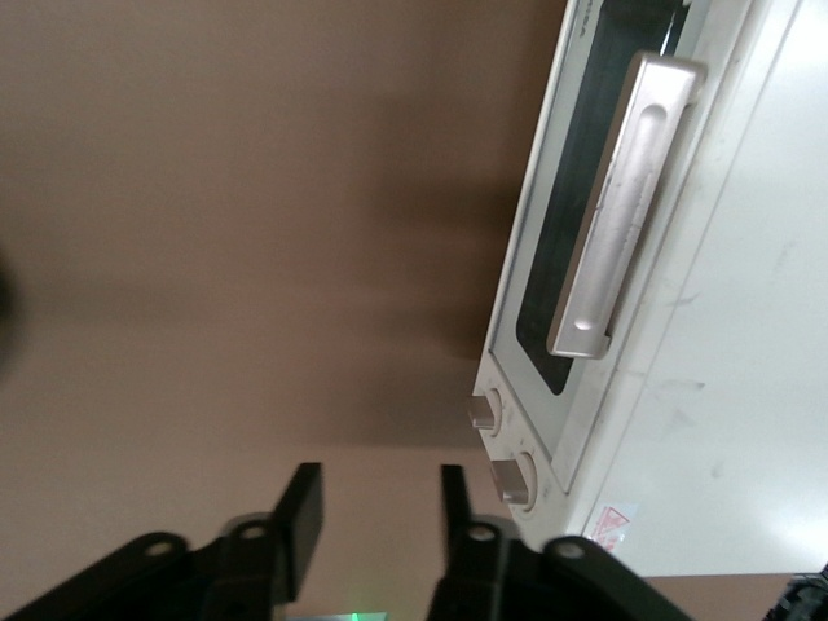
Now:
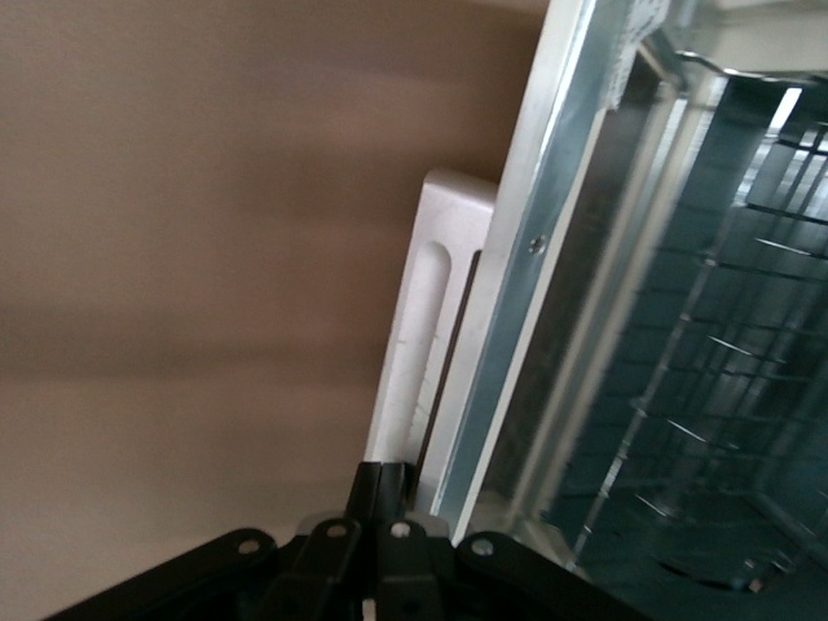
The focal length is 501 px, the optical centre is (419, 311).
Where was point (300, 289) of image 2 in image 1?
[322, 150]
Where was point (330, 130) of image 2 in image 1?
[338, 31]
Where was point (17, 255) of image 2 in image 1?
[144, 119]
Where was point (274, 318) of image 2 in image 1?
[305, 172]
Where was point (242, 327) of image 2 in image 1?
[283, 178]
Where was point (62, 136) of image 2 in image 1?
[172, 38]
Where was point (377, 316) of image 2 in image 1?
[376, 173]
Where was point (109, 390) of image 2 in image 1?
[196, 221]
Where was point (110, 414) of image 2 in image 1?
[197, 240]
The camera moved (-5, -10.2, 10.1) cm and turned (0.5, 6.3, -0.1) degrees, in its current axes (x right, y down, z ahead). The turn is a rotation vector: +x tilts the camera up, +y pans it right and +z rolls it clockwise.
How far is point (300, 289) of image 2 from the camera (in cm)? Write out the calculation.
Same point in image 1: (322, 150)
Lens distortion: small
Without the rotation = (322, 150) rotated by (-0.5, -6.3, 0.1) degrees = (264, 150)
Parallax in y = 150 - 289 = -139 px
Pixels from centre = 150 - 311 = -161 px
Depth = (focal length * move down - pixels from centre * move ahead) / parallax = (501 * (-10.2) - (-161) * 10.1) / (-139) = (-5110.2 - (-1626.1)) / (-139) = -3484.1 / (-139) = 25.1 cm
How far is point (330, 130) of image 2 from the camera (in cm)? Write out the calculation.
Same point in image 1: (338, 31)
Lens distortion: small
Without the rotation = (338, 31) rotated by (-0.5, -6.3, 0.1) degrees = (281, 30)
Parallax in y = 30 - 130 = -100 px
Pixels from centre = 30 - 311 = -281 px
Depth = (focal length * move down - pixels from centre * move ahead) / parallax = (501 * (-10.2) - (-281) * 10.1) / (-100) = (-5110.2 - (-2838.1)) / (-100) = -2272.1 / (-100) = 22.7 cm
